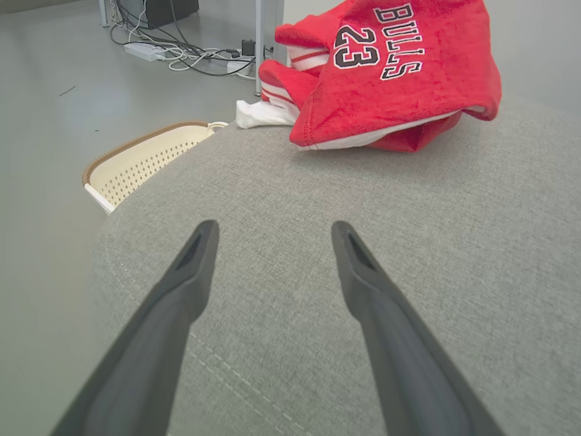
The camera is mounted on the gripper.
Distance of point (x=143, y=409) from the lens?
2.2in
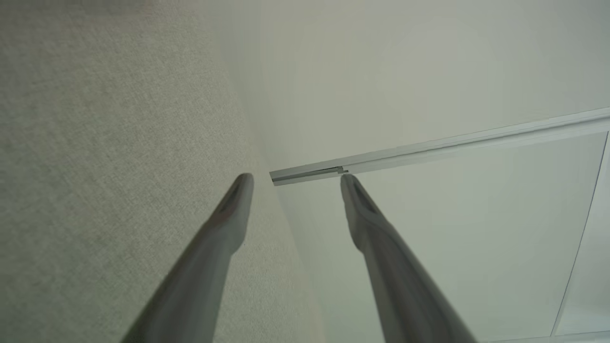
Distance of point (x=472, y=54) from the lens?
20.8in
